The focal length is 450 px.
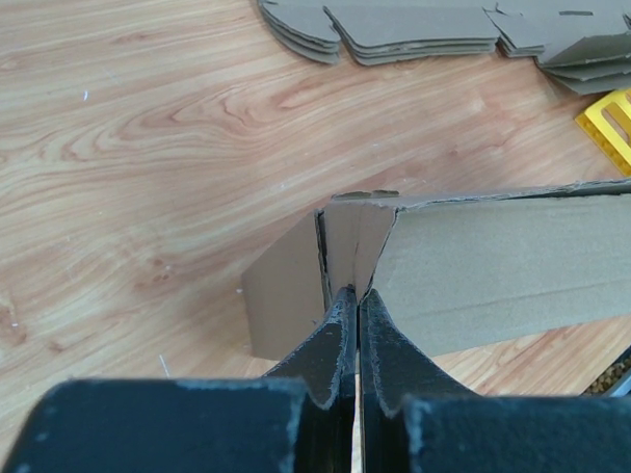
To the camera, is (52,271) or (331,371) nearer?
(331,371)

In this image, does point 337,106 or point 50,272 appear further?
point 337,106

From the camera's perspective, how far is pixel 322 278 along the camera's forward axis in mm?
181

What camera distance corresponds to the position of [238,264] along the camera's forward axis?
13.27 inches

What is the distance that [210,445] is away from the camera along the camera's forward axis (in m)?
0.032

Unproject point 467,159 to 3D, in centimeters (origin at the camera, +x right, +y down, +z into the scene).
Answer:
(14.7, -7.4, 42.2)

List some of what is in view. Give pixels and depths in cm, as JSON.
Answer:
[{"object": "box", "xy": [549, 257], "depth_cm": 19.1}, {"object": "yellow triangle", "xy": [625, 119], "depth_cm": 49.2}]

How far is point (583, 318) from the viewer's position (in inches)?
7.49

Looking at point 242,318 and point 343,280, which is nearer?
point 343,280

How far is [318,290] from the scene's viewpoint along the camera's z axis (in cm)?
18.5

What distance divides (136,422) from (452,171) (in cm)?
41.3

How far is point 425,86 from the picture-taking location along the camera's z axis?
0.427 metres

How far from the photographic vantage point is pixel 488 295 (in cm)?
17.8

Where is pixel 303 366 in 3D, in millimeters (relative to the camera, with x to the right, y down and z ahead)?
(-2, 24, 85)

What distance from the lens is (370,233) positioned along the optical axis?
14.0 centimetres

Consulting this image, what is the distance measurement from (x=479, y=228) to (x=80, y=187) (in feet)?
0.870

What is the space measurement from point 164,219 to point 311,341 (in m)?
0.256

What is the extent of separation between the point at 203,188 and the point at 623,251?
0.274 meters
